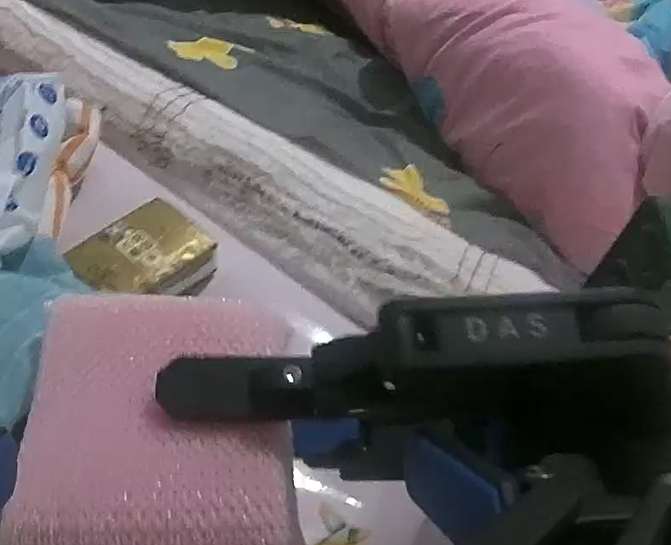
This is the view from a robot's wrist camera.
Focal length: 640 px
The photo places the gold box @ (146, 251) at a depth of 329 mm.
The distance of the spot at pixel (369, 534) from the spot at pixel (585, 24) is about 462 mm.
In the real scene, the spot at pixel (111, 306) and the wipes pack @ (2, 166) are separated by 143 mm, point to point.
In this image, the depth of the wipes pack @ (2, 166) is roughly 291 mm.
The spot at pixel (2, 221) lies at a distance from the gold box @ (146, 251) of about 80 mm.
